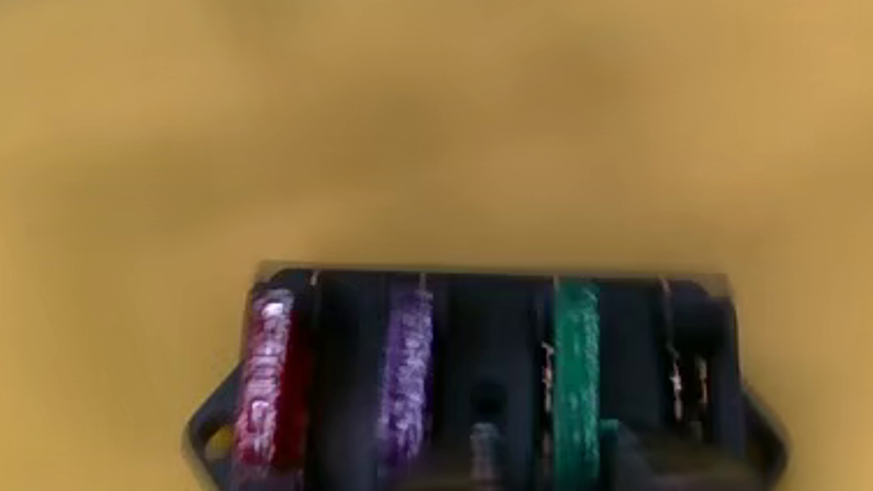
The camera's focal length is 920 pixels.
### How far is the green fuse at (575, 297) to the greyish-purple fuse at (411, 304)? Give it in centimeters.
2.1 centimeters

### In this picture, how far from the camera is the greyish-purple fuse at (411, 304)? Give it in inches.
4.5 inches

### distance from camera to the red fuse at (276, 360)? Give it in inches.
4.4 inches

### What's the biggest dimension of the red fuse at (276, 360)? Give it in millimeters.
23 millimeters

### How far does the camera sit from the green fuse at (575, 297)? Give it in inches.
4.5 inches

